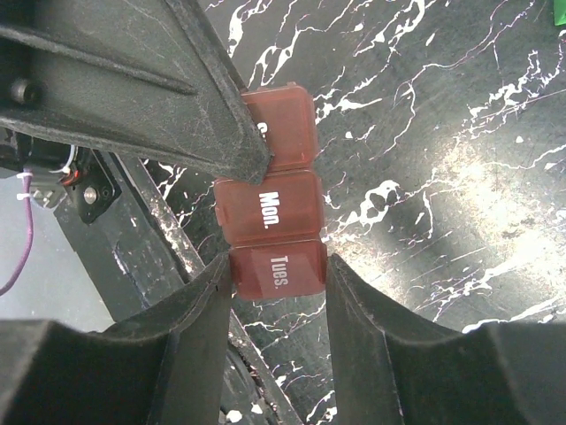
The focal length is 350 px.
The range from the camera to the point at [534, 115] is 25 centimeters.
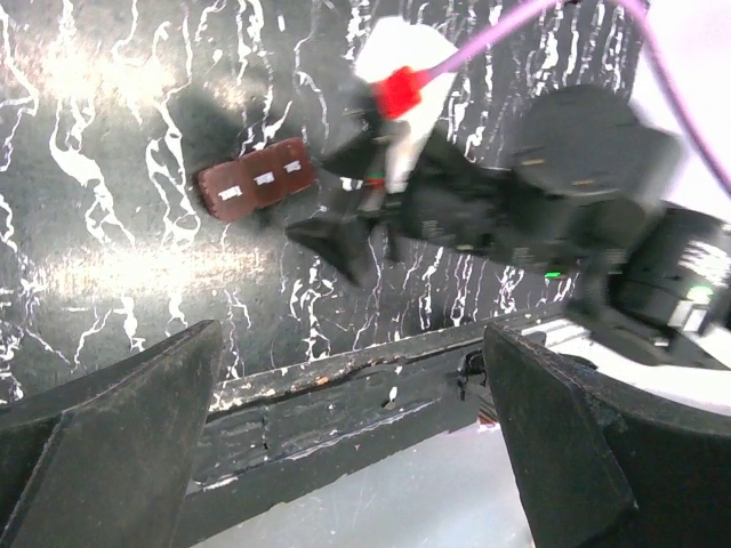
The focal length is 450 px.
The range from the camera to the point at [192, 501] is 39 centimeters.
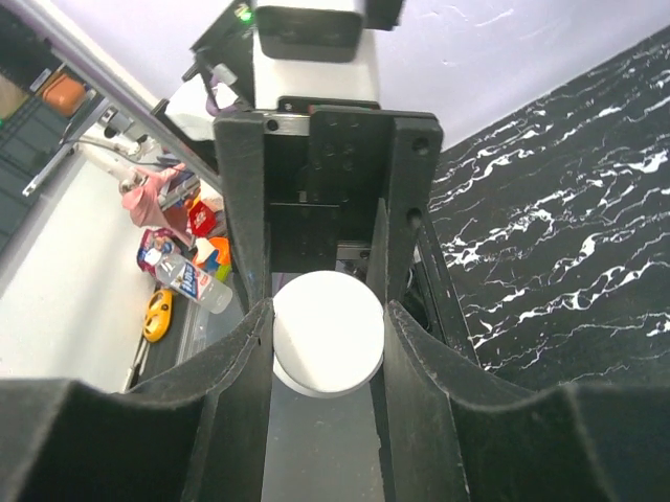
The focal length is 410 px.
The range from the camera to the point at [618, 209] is 51 centimeters.
